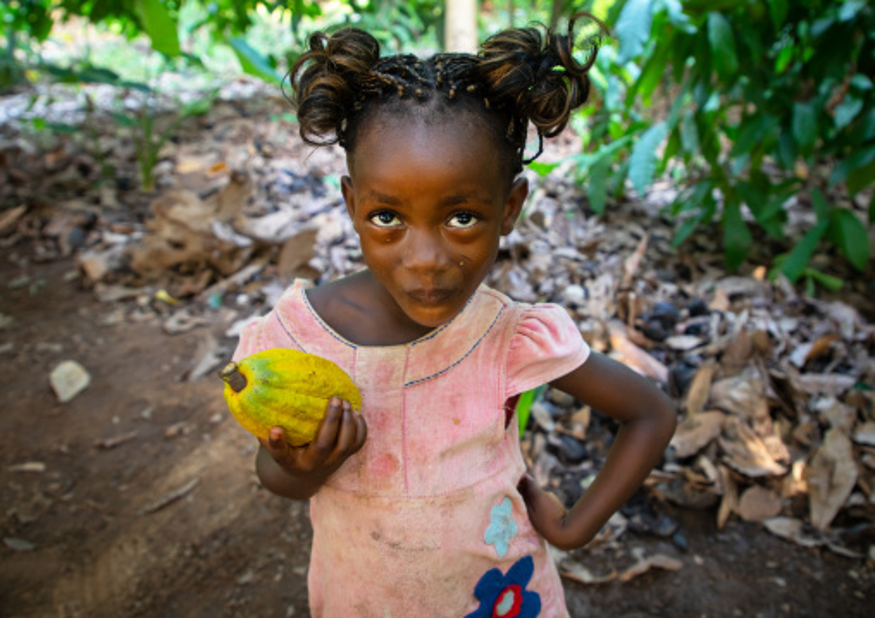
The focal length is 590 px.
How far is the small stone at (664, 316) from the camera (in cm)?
266.0
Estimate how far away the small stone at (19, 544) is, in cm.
196.9
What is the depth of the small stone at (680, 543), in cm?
195.2
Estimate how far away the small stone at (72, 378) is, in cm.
269.7
